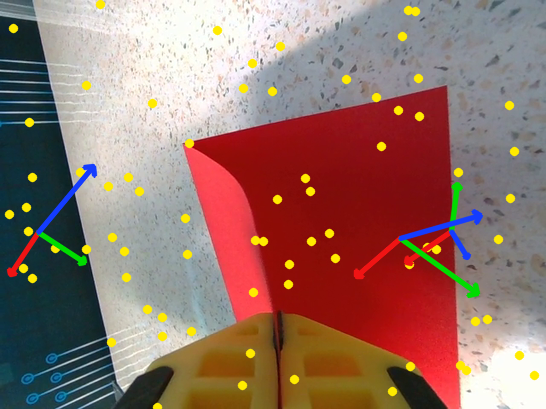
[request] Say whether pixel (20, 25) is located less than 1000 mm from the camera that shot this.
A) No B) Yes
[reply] B)
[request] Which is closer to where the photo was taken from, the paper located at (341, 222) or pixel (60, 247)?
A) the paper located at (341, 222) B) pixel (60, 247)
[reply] A)
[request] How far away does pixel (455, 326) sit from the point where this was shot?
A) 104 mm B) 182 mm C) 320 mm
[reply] A)
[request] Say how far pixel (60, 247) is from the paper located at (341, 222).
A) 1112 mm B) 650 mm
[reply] B)
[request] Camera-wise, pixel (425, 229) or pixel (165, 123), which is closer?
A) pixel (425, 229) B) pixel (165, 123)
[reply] A)
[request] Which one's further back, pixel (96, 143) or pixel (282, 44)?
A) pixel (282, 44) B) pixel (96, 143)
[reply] B)
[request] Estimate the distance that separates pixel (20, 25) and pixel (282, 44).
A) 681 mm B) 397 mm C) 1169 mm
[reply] A)
